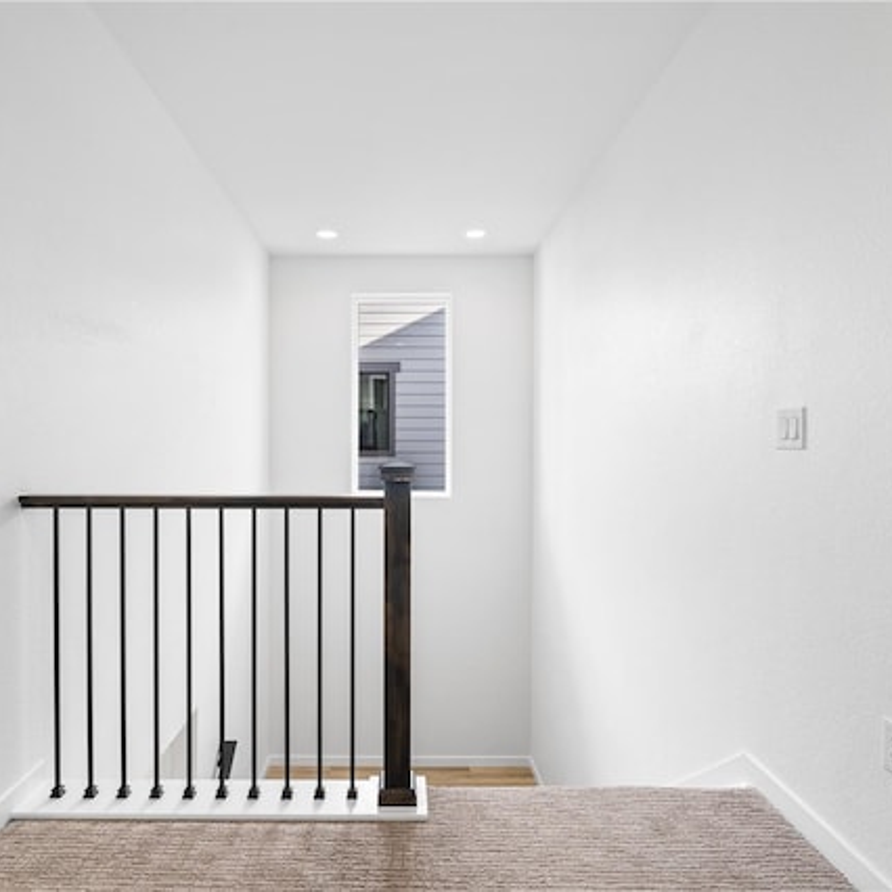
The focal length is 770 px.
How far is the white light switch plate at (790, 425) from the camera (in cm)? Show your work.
Endpoints: (791, 408), (791, 450)
Actual size ≈ 10.4 cm
Size in pixels = 450 - 408 = 42 px
Depth = focal length × actual size / size in pixels = 770 × 10.4 / 42 = 190.7 cm
